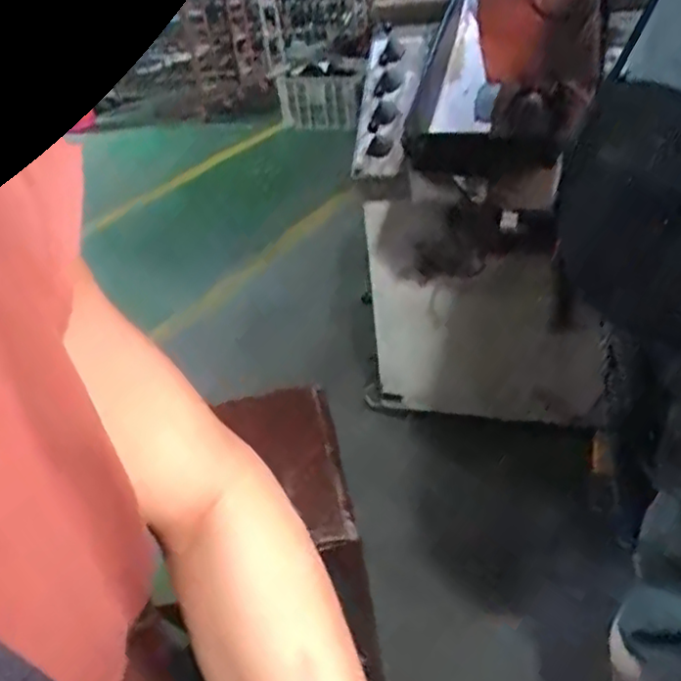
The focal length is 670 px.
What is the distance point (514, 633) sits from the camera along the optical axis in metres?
1.416

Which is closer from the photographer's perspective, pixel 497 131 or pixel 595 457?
pixel 497 131

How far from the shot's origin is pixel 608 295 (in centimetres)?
95.0

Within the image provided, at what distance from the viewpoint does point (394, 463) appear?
1.888m

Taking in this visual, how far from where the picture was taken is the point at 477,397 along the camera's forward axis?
1.414 m

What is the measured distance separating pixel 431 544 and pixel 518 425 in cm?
41.9

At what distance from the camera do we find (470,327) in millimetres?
1349

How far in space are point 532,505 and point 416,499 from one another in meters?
0.369

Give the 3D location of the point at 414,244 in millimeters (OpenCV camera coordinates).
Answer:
(152, -199, 1392)

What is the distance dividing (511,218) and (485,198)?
6.0 cm

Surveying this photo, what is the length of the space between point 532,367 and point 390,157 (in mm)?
461

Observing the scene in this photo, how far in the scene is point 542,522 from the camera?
1.365 meters

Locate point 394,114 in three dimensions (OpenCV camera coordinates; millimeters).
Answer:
(99, -411, 1229)

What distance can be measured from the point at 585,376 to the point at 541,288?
167mm

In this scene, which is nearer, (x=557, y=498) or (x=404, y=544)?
(x=557, y=498)

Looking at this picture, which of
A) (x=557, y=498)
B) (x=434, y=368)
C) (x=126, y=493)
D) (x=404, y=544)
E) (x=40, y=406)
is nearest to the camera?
(x=40, y=406)

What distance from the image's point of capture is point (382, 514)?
178.6 cm

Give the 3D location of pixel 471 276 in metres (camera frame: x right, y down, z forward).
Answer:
(0.251, -0.123, 1.295)

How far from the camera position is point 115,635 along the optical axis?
342mm

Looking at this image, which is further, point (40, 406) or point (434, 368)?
point (434, 368)

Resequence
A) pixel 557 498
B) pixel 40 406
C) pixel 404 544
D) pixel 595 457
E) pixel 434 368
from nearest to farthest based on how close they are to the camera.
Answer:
pixel 40 406 < pixel 595 457 < pixel 557 498 < pixel 434 368 < pixel 404 544

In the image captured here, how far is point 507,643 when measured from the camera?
1.428 m

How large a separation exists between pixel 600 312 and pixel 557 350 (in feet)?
0.584
